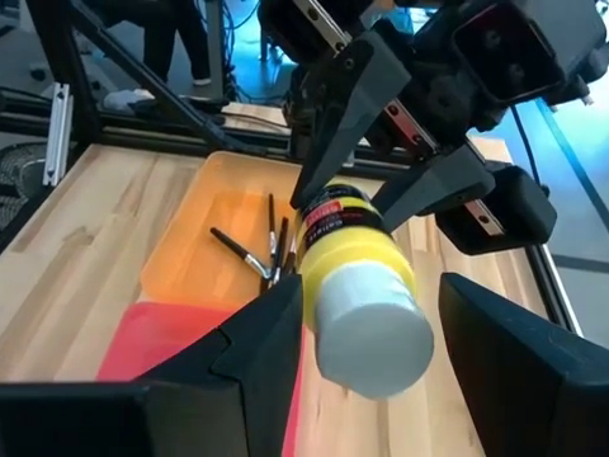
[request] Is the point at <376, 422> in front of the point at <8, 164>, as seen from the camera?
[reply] yep
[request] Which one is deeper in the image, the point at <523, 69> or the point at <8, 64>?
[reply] the point at <8, 64>
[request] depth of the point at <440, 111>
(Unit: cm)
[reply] 20.1 centimeters
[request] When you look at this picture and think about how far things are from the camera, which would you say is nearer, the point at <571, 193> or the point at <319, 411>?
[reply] the point at <319, 411>
